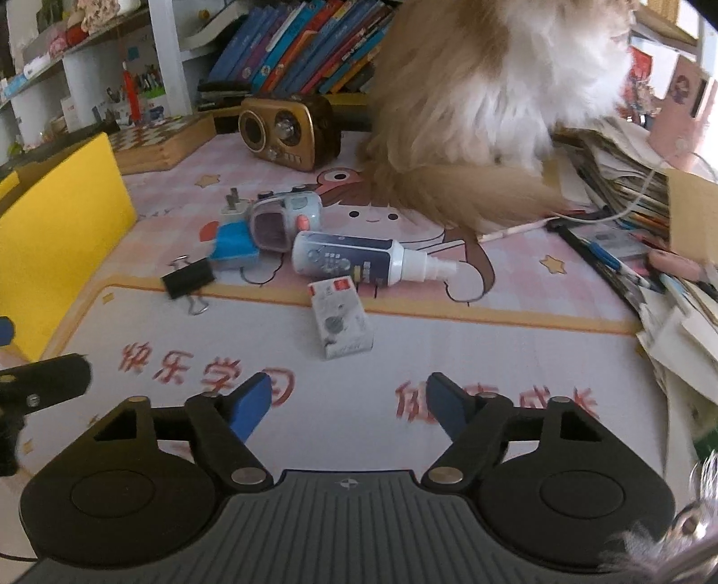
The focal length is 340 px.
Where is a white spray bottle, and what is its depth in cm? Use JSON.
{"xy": [355, 256], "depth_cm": 22.4}
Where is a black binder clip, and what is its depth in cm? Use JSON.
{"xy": [189, 279], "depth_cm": 24.0}
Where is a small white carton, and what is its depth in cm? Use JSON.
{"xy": [341, 321], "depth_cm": 20.4}
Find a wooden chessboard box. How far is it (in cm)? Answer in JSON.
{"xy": [157, 139], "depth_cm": 41.3}
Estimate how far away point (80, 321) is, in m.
0.23
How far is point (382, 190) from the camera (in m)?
0.33
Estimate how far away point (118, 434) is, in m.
0.07
